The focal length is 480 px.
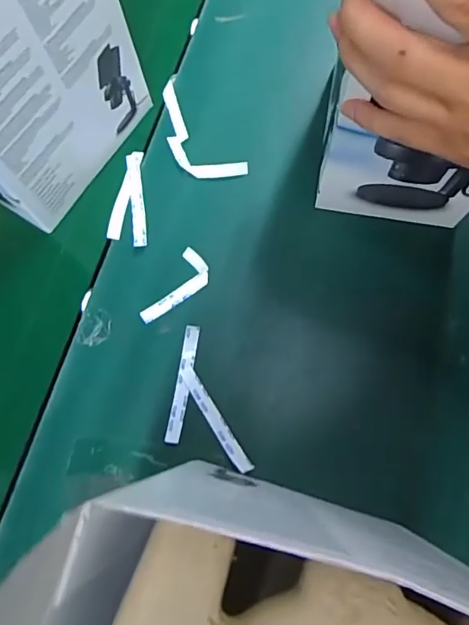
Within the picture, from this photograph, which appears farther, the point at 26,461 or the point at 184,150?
the point at 184,150

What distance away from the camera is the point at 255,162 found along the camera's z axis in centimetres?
40.6

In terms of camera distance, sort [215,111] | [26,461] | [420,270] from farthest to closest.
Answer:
1. [215,111]
2. [420,270]
3. [26,461]

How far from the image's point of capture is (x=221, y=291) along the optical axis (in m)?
0.374

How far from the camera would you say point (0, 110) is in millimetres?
288

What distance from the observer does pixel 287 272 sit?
38.3 centimetres

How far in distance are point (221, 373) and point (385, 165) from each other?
0.617 ft

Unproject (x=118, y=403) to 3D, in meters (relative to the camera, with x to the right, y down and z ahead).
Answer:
(-0.083, 0.065, 0.354)

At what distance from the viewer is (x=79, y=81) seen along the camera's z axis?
0.331 metres

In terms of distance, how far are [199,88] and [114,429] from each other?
0.297 meters

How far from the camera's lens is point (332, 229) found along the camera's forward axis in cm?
39.0

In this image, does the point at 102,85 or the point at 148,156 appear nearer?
the point at 102,85

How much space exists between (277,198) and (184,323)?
0.427ft

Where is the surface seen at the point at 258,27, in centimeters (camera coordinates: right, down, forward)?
(2.2, -26.7, 43.9)

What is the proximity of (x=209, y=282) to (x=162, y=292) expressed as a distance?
0.037m

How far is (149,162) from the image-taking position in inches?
15.78

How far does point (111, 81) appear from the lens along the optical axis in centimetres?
36.1

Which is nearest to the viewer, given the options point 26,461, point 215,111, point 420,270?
point 26,461

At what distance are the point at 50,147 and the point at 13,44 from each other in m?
0.080

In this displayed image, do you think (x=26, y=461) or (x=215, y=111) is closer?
(x=26, y=461)

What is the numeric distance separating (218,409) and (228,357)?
39 mm

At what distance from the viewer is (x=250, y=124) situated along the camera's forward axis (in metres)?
0.418

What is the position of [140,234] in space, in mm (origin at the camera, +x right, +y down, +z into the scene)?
(-74, -62, 381)
